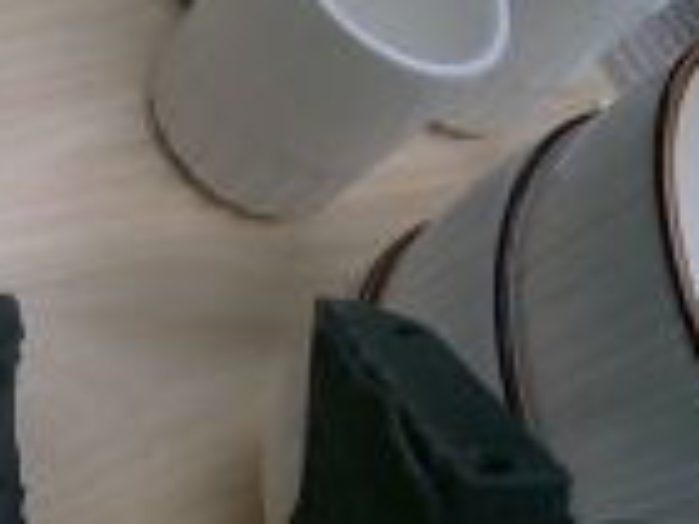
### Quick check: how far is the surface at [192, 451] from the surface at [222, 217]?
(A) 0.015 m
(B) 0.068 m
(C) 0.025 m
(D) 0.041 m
B

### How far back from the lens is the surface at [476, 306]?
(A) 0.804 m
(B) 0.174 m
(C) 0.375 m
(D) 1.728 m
B

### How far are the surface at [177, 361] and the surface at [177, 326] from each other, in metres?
0.009 m

